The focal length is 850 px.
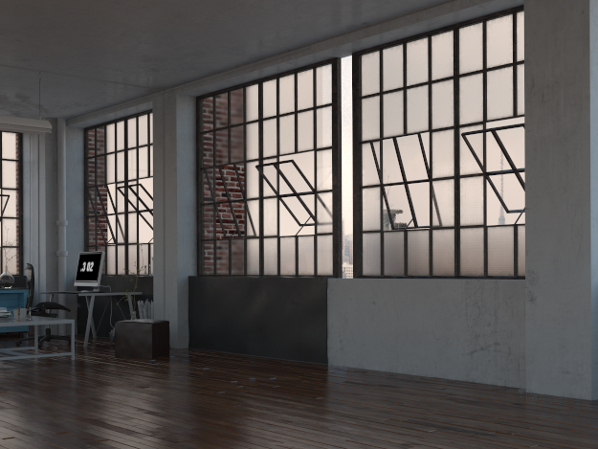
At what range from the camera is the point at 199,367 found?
8462 mm

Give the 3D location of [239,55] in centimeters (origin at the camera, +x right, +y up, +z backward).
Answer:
(-63, 180, -912)

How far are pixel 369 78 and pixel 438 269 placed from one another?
209cm

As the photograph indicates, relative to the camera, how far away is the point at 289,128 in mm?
9464

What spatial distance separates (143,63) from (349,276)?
33590 millimetres

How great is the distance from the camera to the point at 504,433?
16.5 ft

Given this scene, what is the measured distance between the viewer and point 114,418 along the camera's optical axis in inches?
217

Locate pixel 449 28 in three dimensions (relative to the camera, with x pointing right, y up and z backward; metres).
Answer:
(1.35, 1.76, -7.78)

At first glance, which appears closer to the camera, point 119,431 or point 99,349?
point 119,431

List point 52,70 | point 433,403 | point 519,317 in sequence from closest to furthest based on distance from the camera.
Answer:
point 433,403 → point 519,317 → point 52,70

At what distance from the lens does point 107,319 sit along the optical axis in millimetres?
12130

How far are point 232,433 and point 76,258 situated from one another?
844cm

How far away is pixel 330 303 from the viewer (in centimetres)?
867

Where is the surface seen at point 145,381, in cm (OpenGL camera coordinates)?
(-135, -138, -737)

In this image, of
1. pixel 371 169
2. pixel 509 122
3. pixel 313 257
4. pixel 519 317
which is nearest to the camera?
pixel 519 317

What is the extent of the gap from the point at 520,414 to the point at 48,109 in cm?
861

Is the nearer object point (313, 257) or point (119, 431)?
point (119, 431)

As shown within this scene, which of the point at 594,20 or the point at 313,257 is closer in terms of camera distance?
the point at 594,20

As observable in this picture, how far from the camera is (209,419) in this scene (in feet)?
18.0

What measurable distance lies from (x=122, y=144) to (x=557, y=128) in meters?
7.24

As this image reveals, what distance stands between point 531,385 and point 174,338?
5120 millimetres

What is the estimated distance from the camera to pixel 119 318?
11870mm

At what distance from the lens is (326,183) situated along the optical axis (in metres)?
8.98
